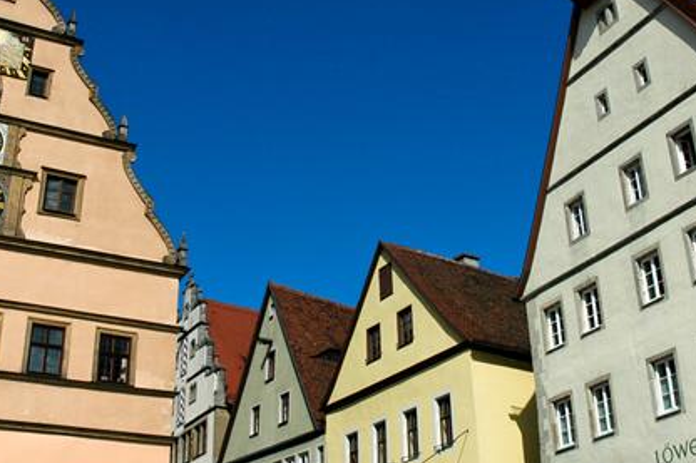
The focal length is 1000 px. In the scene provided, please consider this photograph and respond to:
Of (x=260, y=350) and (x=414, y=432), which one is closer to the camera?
(x=414, y=432)

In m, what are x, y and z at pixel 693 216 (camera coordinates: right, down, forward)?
(7.51, -0.32, 21.43)

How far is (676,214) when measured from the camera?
862 inches

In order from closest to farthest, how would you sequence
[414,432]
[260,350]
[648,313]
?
[648,313] < [414,432] < [260,350]

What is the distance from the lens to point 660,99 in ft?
76.0

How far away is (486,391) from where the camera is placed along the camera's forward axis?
27.2 metres

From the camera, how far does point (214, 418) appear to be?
40.8 meters

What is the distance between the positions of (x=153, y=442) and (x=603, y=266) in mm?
11184

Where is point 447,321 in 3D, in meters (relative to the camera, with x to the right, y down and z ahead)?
(2.84, 2.57, 28.53)

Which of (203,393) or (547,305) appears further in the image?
(203,393)

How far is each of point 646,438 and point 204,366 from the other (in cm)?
2425

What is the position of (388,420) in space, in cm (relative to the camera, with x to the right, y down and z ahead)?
(125, 568, 3030)

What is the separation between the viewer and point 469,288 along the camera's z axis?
32187 mm

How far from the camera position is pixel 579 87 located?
26.1 meters

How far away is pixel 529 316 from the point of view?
26.3m

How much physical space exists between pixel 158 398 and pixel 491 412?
361 inches

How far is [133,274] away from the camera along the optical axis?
23.8m

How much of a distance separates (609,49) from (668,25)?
2085mm

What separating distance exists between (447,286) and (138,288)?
36.5ft

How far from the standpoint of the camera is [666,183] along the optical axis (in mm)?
22445

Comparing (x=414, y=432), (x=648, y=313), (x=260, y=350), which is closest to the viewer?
(x=648, y=313)

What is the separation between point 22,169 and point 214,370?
19.8 metres

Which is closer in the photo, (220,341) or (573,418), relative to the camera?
(573,418)
